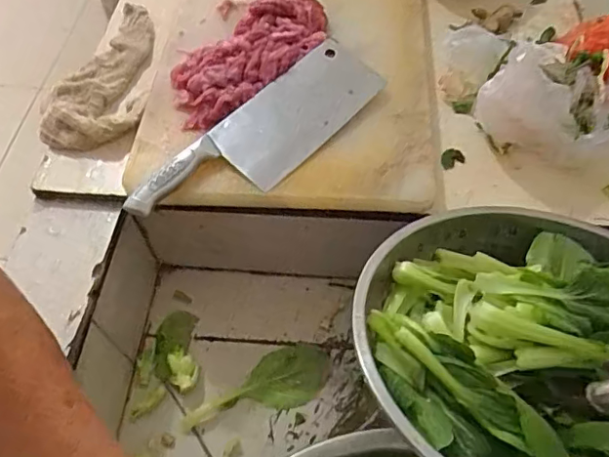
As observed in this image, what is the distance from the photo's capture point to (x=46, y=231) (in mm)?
557

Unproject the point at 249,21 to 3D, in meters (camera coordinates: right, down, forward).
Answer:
(-0.065, -0.243, 0.648)

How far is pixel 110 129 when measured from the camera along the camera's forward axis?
576 mm

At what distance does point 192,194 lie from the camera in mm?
531

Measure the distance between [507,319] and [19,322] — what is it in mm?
333

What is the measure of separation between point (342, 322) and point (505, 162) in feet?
0.802

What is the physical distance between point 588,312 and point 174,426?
40.5 cm

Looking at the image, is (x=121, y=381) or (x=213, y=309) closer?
(x=121, y=381)

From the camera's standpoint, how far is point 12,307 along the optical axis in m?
0.324

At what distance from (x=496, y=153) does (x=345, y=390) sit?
0.295 metres

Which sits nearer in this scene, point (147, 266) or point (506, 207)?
point (506, 207)

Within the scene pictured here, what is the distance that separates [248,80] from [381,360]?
1.082 feet

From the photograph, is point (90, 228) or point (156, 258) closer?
point (90, 228)

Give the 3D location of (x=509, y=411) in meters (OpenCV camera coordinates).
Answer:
(0.149, 0.133, 0.399)

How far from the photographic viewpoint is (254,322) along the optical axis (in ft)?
2.038

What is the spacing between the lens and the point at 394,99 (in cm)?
58.6

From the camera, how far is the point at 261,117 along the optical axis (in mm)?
563

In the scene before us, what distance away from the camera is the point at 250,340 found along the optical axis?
0.613m

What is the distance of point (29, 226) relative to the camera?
56.5 centimetres

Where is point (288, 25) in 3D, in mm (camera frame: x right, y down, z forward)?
(-19, -233, 635)

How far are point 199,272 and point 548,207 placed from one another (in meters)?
0.392
